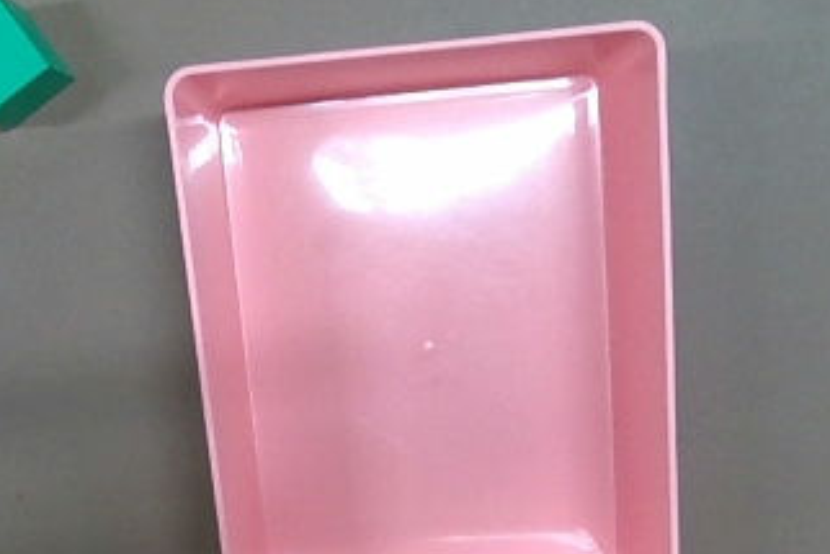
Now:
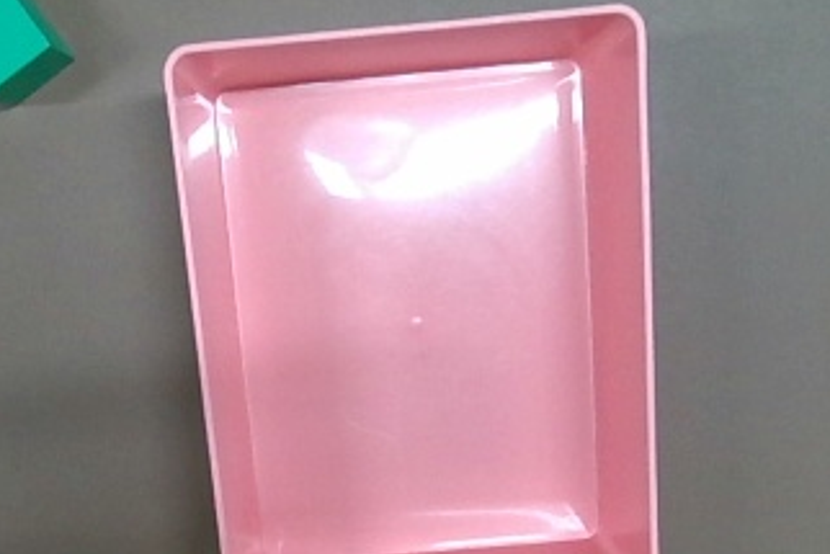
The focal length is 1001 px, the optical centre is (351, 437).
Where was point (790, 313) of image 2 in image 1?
[816, 335]
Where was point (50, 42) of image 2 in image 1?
[48, 63]
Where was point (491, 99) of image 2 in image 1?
[504, 116]
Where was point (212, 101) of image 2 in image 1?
[215, 122]
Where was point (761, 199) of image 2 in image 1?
[786, 218]
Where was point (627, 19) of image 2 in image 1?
[646, 36]
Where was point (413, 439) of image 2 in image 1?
[425, 467]
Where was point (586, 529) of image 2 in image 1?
out of view
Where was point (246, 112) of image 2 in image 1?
[250, 132]
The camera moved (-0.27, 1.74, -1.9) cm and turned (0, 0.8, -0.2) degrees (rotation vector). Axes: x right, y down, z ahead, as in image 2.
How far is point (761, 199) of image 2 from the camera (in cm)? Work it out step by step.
Same point in image 1: (786, 218)
Lens distortion: small
Corrected for the turn = (786, 218) rotated by (0, -0.8, 0.2) degrees = (770, 221)
Parallax in y = 221 - 199 = 22 px
Pixels from centre = 221 - 437 = -216 px
Depth = (focal length * move down - pixels from centre * move ahead) / parallax = (1001 * 1.74 - (-216) * (-1.9)) / 22 = (1741.74 - 410.4) / 22 = 1331.34 / 22 = 60.5 cm
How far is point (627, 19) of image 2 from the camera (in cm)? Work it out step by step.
Same point in image 1: (646, 36)
Lens distortion: small
Corrected for the turn = (646, 36) rotated by (0, -0.8, 0.2) degrees = (632, 39)
Parallax in y = 39 - 19 = 20 px
Pixels from centre = 39 - 437 = -398 px
Depth = (focal length * move down - pixels from centre * move ahead) / parallax = (1001 * 1.74 - (-398) * (-1.9)) / 20 = (1741.74 - 756.2) / 20 = 985.54 / 20 = 49.3 cm
